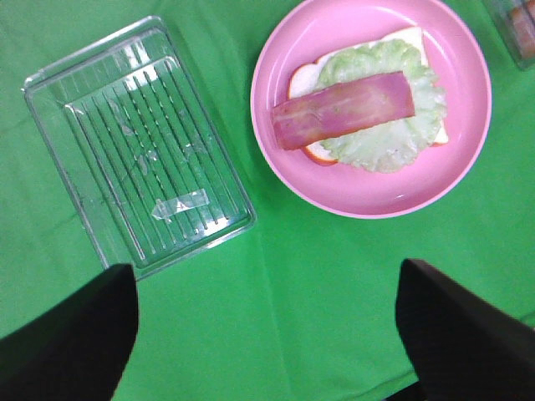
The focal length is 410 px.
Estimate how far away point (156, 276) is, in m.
0.394
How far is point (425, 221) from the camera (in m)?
0.394
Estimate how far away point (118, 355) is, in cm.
10.6
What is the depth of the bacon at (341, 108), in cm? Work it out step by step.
Actual size ≈ 12.2 cm
Edges: (274, 128), (410, 89)
Size in pixels = √((410 − 274)² + (128 − 89)²) = 141 px
Distance = focal length × actual size / size in pixels = 410 × 12.2 / 141 = 35.5 cm
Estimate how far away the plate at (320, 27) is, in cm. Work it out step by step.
Actual size ≈ 21.0 cm
Edges: (251, 109), (491, 109)
Size in pixels = 491 − 251 = 240 px
Distance = focal length × actual size / size in pixels = 410 × 21.0 / 240 = 35.9 cm
